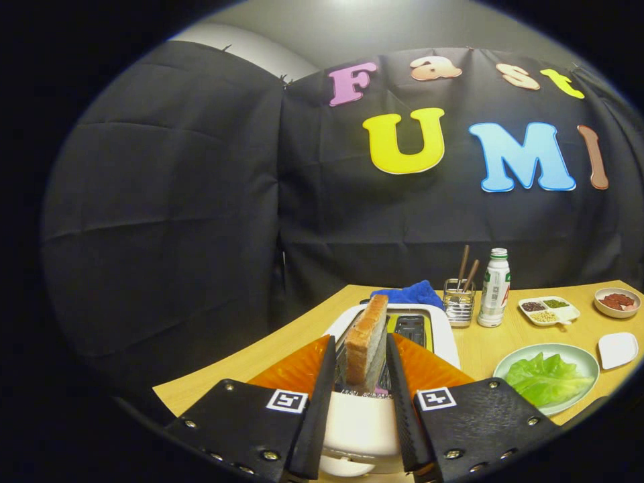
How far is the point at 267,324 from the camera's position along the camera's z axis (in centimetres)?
90.1

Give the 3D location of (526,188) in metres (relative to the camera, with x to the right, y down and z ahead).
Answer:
(0.621, -0.206, 0.443)

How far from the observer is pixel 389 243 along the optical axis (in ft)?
2.40

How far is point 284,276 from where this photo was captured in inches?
40.59

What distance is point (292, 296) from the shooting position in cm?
100.6

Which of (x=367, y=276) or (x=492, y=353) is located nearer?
(x=492, y=353)

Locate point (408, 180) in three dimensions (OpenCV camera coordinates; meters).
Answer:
(0.285, -0.243, 0.675)

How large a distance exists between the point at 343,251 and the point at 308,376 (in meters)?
0.75

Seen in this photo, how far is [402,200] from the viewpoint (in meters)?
0.69

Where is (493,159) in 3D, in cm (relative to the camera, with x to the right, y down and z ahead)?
(52.9, -31.6, 49.8)

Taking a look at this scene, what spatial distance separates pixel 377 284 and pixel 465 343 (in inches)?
17.95

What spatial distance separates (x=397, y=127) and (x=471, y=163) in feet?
1.02

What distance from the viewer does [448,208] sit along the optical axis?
0.61 m

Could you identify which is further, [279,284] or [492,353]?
[279,284]

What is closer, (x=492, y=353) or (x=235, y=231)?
(x=492, y=353)

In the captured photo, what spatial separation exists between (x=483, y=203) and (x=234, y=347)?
1.09 metres

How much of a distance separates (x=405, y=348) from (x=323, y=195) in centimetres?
80.6

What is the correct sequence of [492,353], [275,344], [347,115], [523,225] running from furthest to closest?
[347,115], [523,225], [275,344], [492,353]

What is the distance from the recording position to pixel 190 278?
2.149 feet

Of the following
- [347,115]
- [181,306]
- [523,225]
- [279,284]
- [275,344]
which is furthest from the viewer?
[279,284]

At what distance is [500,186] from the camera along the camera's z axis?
497 millimetres

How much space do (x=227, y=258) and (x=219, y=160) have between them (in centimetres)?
43.2

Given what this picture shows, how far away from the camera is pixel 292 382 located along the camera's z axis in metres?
0.08
